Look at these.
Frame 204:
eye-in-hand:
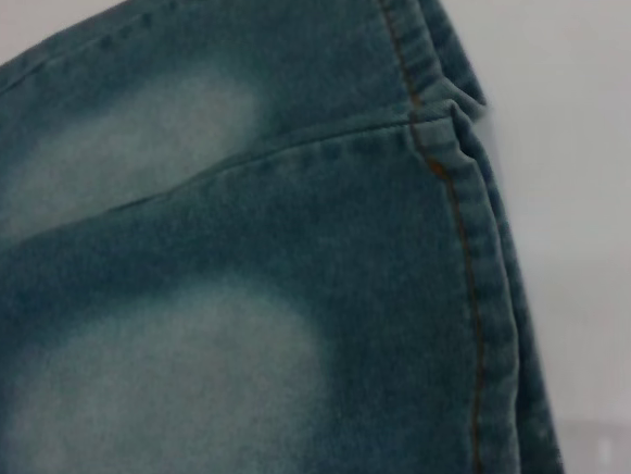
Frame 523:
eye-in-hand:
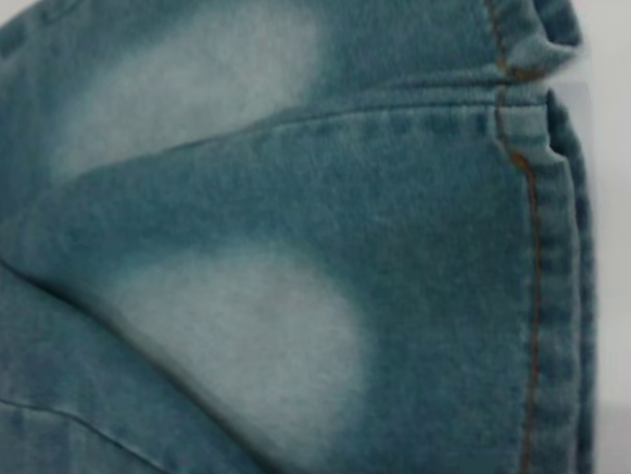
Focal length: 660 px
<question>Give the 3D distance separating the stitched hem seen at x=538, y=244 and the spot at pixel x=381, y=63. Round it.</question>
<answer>10 centimetres</answer>
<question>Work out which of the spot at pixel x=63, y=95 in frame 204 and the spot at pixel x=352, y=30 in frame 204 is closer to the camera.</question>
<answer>the spot at pixel x=352, y=30 in frame 204</answer>
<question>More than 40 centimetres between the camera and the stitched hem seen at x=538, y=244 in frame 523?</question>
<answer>no</answer>
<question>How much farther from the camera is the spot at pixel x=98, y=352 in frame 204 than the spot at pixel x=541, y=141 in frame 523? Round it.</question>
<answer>10 centimetres</answer>
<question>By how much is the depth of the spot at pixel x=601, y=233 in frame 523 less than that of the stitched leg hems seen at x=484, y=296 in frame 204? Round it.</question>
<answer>3 centimetres</answer>
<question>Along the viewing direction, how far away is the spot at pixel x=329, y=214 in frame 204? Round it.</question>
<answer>28 centimetres</answer>
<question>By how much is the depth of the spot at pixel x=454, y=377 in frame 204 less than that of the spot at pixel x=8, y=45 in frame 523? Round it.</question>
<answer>18 centimetres</answer>
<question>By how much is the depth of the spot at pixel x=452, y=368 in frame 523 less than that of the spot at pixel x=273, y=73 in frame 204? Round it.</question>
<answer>10 centimetres</answer>
